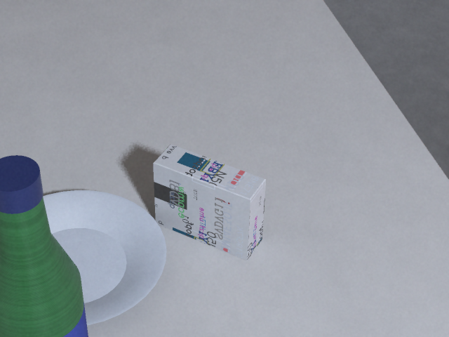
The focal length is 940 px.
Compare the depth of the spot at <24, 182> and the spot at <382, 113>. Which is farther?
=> the spot at <382, 113>
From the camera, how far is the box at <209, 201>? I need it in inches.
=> 30.1 inches
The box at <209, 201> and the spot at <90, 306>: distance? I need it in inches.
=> 5.0 inches
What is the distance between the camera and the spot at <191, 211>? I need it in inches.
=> 30.9 inches
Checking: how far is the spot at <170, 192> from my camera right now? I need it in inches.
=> 30.8 inches
